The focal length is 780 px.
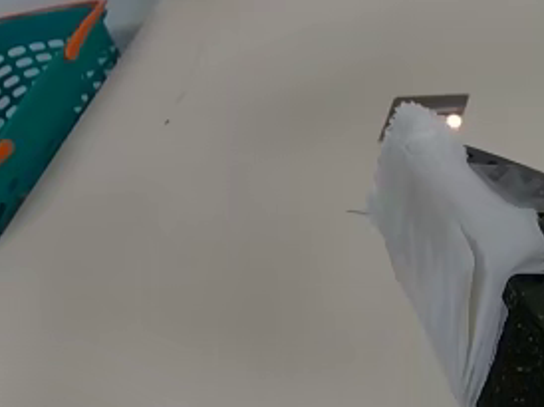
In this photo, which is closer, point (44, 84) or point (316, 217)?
point (316, 217)

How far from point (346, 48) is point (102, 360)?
35.2 centimetres

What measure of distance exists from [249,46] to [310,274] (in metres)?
0.31

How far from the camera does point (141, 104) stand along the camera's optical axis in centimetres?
80.2

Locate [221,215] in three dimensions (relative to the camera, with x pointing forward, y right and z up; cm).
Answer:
(64.9, -4.3, -1.0)

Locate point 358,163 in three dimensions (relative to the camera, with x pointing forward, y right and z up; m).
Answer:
(0.623, 0.066, 0.032)

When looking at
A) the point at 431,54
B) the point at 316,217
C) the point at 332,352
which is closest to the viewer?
the point at 332,352

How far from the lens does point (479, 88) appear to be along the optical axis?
62.3 centimetres

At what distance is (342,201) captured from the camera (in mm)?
606

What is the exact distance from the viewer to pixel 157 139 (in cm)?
74.9

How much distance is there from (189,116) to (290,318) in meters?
0.28

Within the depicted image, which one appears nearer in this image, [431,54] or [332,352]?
[332,352]

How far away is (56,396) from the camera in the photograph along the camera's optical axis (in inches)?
23.33

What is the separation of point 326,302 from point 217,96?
28.3cm

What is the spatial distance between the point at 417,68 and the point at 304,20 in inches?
6.27

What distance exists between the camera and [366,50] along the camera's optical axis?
0.71 meters

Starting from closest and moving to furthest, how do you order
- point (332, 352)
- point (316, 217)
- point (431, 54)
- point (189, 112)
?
point (332, 352) < point (316, 217) < point (431, 54) < point (189, 112)

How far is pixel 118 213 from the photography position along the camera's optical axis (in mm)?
703

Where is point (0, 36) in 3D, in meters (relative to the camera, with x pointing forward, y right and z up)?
(0.994, -0.359, 0.221)

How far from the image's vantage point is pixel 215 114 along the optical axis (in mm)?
737

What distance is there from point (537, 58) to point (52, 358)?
447mm

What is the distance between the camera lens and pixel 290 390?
0.52 metres
